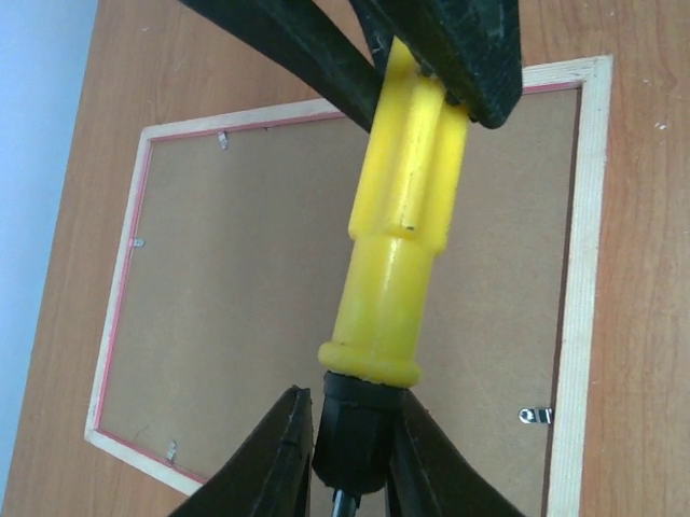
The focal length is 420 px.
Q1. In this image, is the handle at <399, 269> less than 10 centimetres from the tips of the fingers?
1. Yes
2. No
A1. 1. Yes

